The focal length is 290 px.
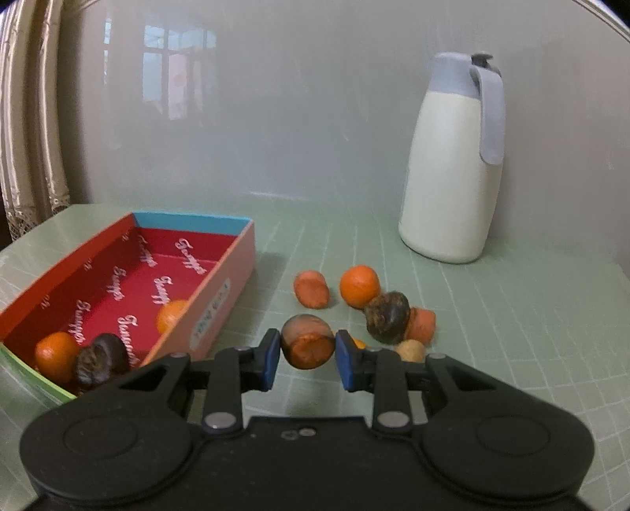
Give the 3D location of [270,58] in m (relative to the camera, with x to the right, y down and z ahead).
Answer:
(-0.059, -0.333, 0.375)

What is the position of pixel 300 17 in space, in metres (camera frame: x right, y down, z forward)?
(-0.011, -0.392, 0.332)

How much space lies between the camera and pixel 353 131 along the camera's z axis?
0.414m

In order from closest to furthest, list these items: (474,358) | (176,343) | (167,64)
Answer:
(176,343), (474,358), (167,64)

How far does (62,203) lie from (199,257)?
0.540 meters

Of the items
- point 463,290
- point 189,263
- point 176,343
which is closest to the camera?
point 176,343

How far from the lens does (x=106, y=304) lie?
0.810 feet

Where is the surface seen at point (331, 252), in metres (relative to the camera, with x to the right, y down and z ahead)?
(0.030, -0.018, 0.362)

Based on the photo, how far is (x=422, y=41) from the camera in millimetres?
317

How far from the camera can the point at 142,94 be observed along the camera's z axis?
43.2 centimetres

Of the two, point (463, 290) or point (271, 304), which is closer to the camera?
point (271, 304)

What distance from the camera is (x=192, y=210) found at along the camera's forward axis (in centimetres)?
50.8

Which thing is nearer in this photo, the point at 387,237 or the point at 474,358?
the point at 474,358

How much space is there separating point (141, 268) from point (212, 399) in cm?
30.1

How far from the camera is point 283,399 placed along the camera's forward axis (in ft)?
0.603

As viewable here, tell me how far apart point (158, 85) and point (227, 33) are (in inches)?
6.56

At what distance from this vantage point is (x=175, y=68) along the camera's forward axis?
0.401 metres

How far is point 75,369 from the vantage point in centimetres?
15.2

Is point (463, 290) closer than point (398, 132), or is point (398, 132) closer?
point (463, 290)

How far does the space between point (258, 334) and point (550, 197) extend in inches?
20.58

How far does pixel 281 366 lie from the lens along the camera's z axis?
209mm

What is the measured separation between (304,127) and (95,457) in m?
0.469

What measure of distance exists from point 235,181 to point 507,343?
472 millimetres
